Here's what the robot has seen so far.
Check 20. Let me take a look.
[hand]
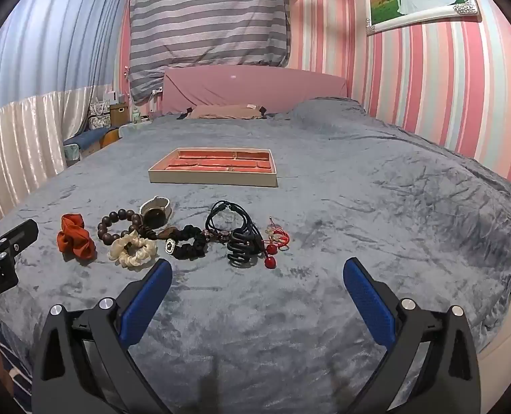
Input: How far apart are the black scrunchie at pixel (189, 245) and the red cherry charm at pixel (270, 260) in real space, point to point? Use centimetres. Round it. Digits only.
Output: 12
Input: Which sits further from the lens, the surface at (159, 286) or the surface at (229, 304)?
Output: surface at (229, 304)
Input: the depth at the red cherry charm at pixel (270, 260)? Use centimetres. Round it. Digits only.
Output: 28
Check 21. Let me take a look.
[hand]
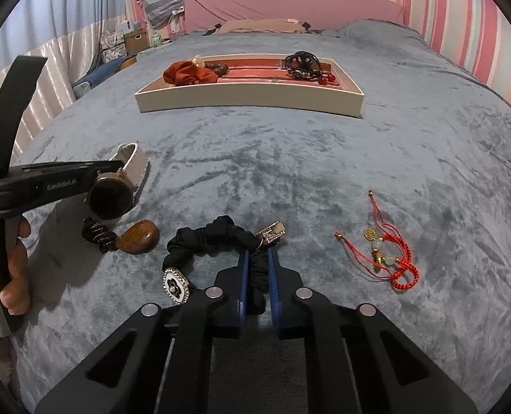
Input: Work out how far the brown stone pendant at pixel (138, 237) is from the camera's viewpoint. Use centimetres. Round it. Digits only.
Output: 12
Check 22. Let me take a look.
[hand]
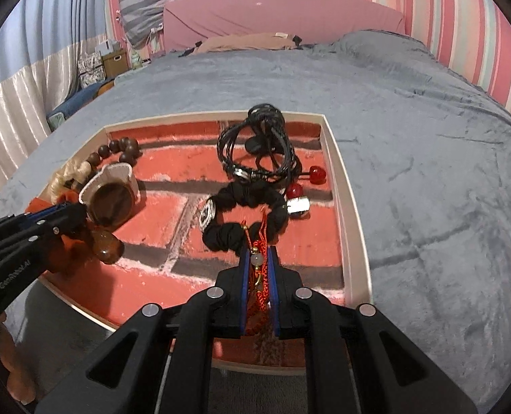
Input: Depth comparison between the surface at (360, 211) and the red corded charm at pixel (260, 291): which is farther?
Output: surface at (360, 211)
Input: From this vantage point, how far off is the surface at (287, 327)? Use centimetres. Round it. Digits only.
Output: 6
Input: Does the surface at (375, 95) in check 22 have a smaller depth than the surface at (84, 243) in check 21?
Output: No.
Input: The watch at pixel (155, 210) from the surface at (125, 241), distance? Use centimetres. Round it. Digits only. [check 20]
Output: 9
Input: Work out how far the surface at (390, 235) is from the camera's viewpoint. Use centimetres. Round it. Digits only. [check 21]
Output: 13
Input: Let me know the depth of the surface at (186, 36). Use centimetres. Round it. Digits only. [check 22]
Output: 117
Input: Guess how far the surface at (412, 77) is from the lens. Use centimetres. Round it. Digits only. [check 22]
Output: 42
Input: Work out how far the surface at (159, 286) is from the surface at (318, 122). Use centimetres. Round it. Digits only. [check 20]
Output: 137
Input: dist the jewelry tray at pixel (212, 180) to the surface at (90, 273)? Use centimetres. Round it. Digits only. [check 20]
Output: 35
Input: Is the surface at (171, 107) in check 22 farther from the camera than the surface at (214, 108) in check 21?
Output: Yes.
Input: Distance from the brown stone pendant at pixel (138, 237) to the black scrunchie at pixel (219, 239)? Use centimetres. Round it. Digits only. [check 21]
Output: 6
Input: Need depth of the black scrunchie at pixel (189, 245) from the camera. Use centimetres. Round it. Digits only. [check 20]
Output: 28
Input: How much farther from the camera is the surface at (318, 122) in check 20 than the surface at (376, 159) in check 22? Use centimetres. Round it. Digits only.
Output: 102
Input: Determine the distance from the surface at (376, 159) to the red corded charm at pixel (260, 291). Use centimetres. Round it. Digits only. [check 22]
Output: 20
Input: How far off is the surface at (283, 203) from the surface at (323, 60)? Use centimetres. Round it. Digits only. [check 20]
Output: 223
